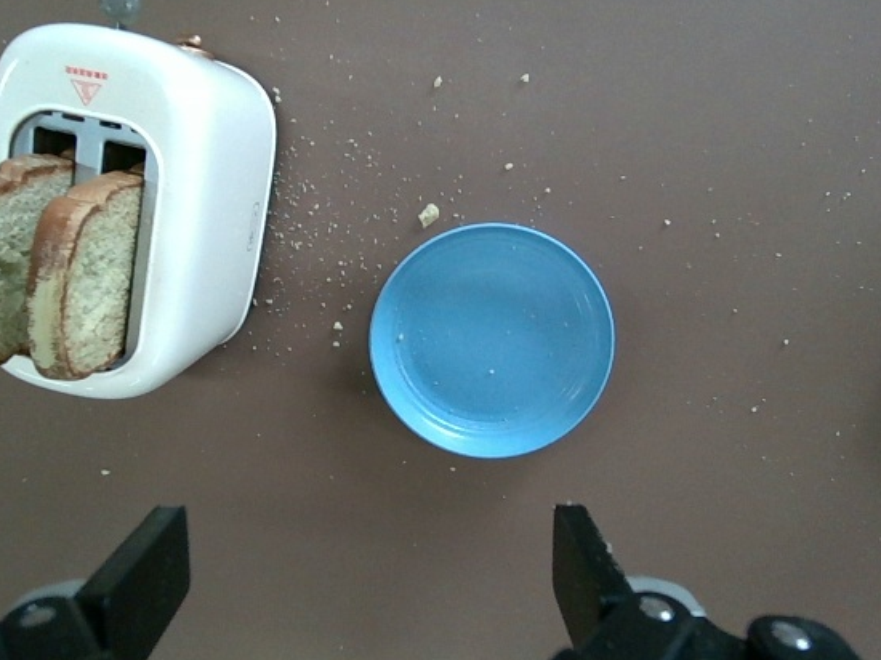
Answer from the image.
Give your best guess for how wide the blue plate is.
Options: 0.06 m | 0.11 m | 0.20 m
0.20 m

